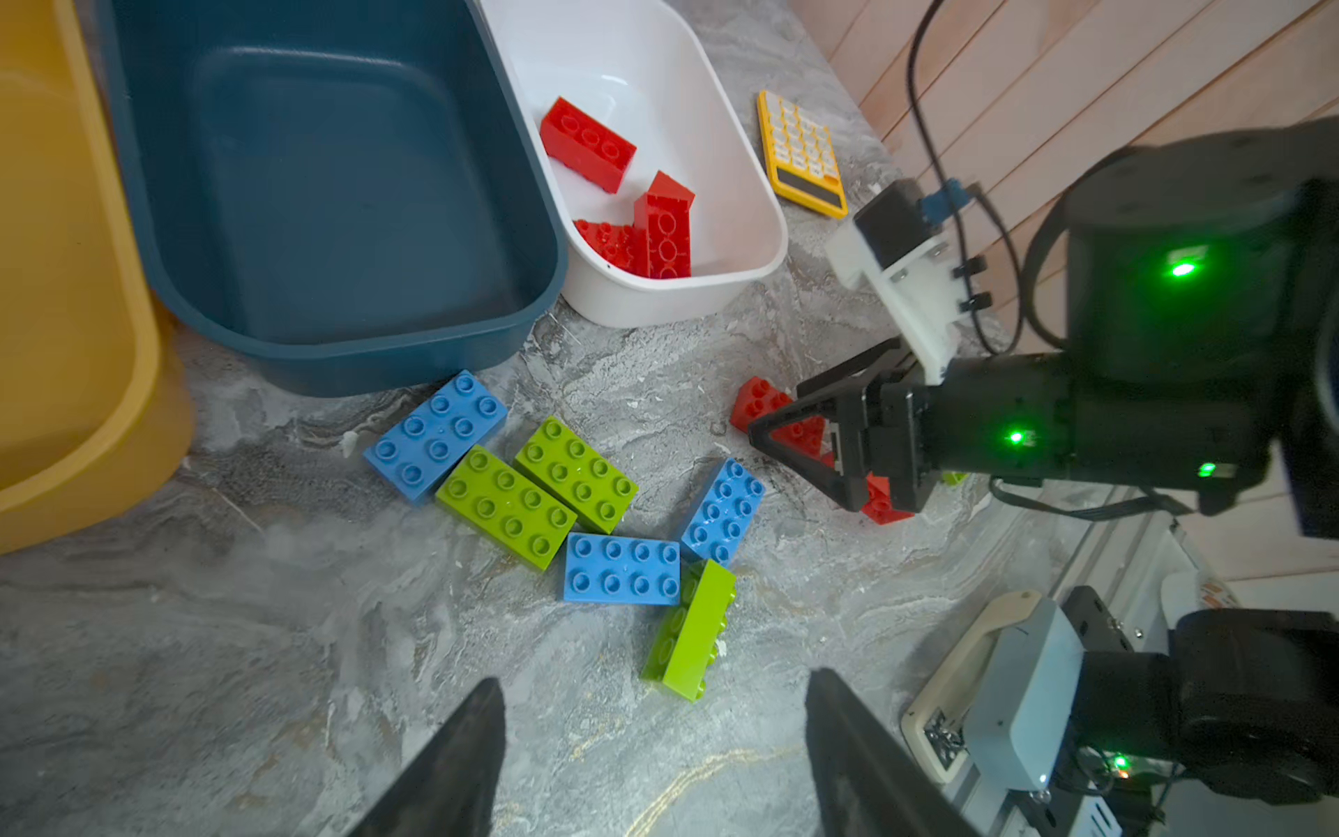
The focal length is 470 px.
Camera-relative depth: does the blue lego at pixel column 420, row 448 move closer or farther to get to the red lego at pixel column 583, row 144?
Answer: farther
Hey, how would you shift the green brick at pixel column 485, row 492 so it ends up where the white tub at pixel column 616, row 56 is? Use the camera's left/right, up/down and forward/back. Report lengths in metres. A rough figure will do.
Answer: right by 0.05 / up by 0.32 / forward by 0.15
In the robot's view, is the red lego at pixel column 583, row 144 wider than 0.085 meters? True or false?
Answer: False
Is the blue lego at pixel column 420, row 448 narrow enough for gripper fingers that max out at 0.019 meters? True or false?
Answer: False
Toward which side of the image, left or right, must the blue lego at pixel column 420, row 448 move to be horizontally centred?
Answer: right
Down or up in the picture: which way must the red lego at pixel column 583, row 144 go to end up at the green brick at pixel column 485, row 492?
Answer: down
